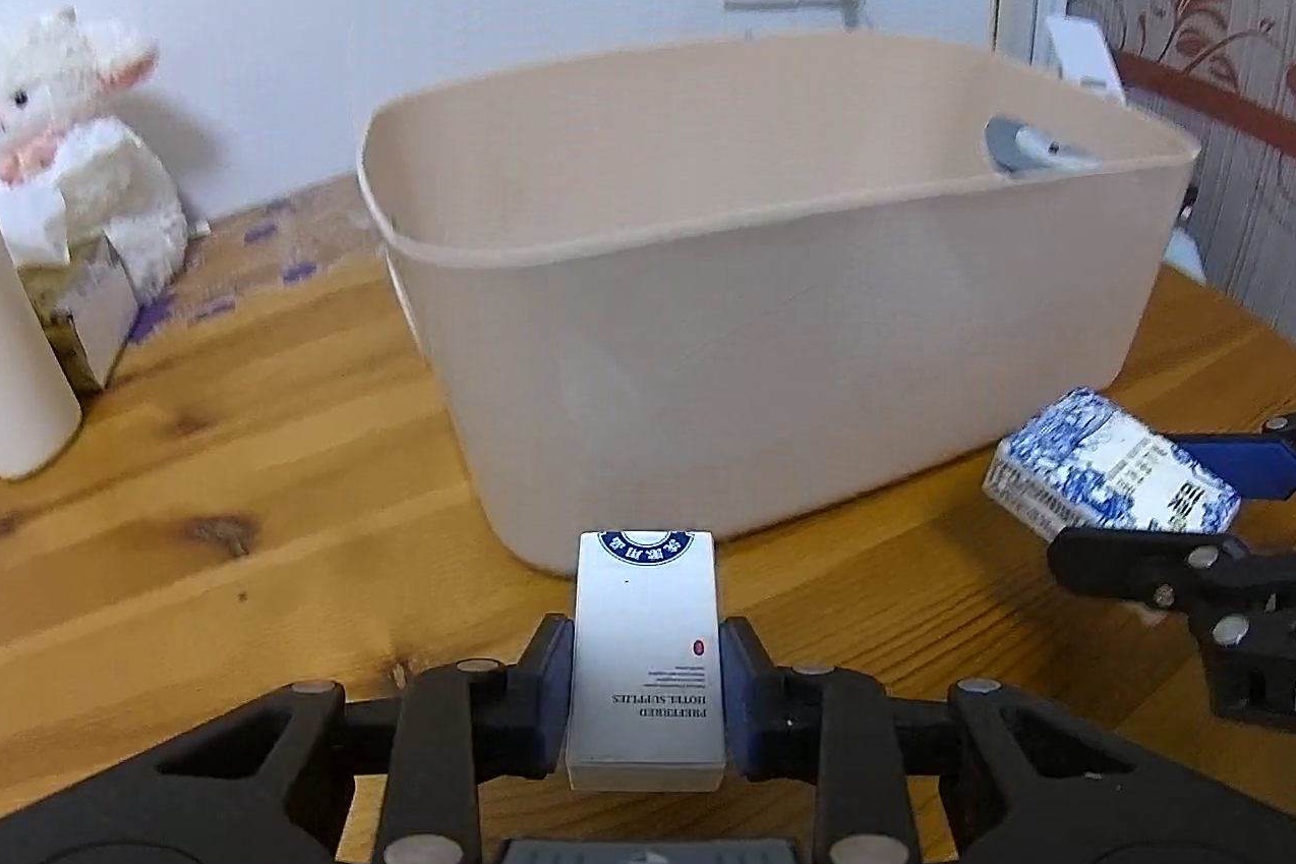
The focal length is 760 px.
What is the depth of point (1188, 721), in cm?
17.4
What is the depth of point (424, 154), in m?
0.295
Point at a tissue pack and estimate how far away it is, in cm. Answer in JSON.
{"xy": [1106, 475], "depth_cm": 16.9}
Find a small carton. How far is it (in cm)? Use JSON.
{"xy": [89, 307], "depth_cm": 34.0}
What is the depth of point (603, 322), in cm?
16.1
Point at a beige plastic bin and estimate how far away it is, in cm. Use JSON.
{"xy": [750, 318], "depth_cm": 17.2}
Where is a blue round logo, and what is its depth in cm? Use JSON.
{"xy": [646, 553], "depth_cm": 16.7}
